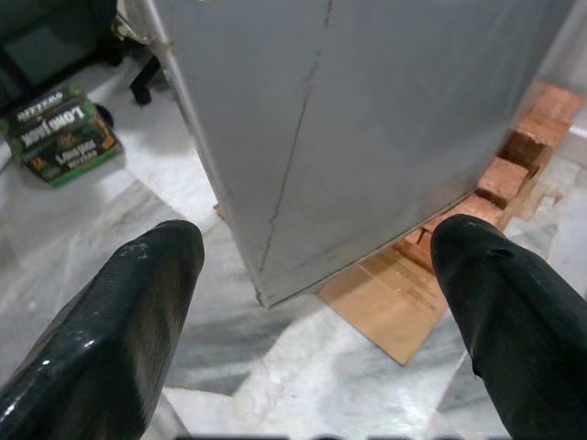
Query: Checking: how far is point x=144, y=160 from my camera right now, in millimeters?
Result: 1098 millimeters.
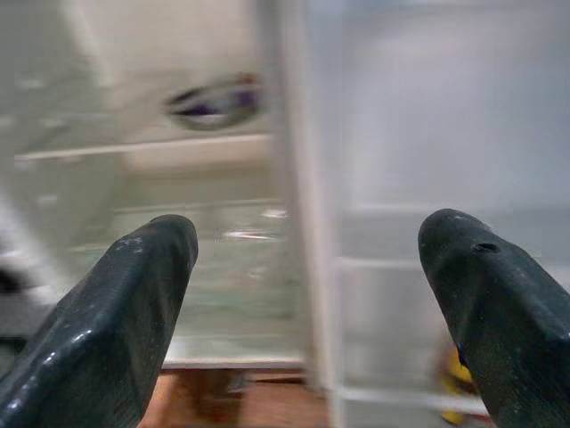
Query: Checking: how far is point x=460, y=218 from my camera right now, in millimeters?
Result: 91 millimeters.
